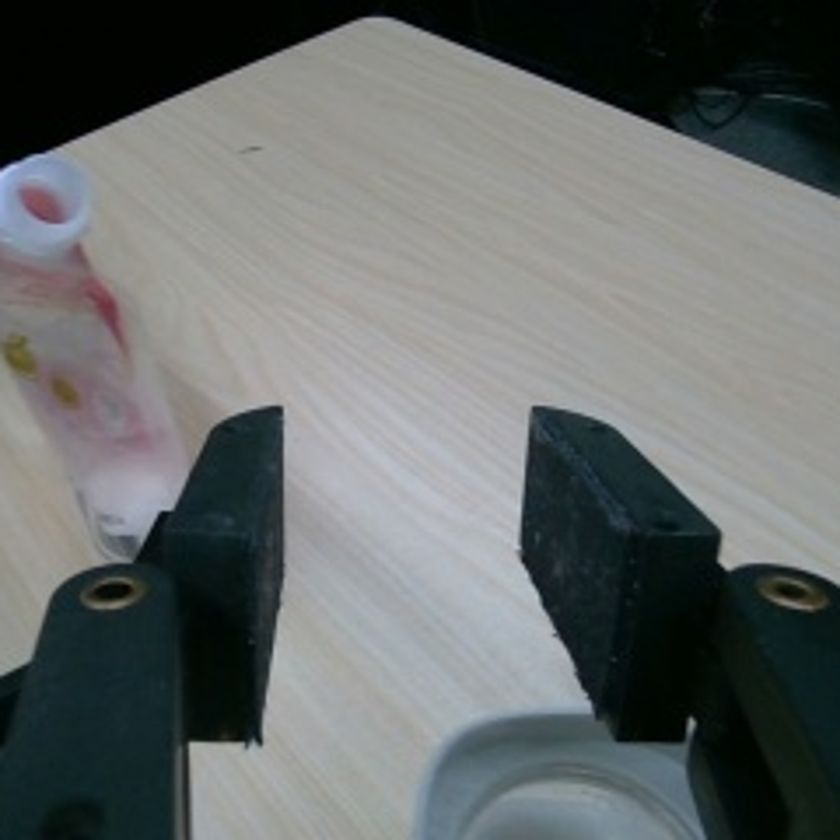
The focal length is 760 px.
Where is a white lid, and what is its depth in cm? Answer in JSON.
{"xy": [36, 194], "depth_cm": 16.3}
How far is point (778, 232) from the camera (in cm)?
44.0
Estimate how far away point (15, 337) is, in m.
0.206
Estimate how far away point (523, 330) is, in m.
0.401
